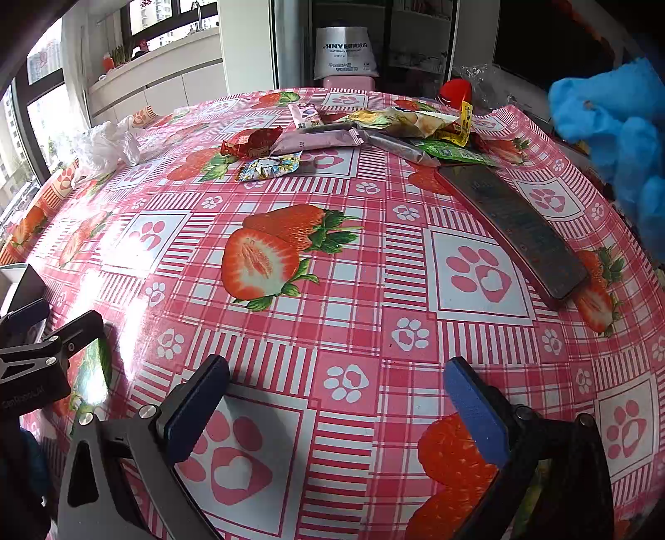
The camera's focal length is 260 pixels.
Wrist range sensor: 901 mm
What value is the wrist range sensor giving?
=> 901 mm
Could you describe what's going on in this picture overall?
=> Black gripper jaws reach in over a table covered with a red and white checked cloth printed with strawberries, paw prints and hearts. Small wrapped snacks are piled toward the far side, with a dark phone lying to their right. Windows and a white counter are visible in the background on the left.
is the camera less than 10 centimetres away from the loose snacks at column 333, row 137
Write 1 for yes and 0 for no.
=> 0
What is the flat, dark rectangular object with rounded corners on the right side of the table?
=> A phone
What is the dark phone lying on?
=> The phone is lying on the red and white patterned tablecloth.
What's the depth to the dark phone at column 515, row 224?
=> Around 16 centimetres.
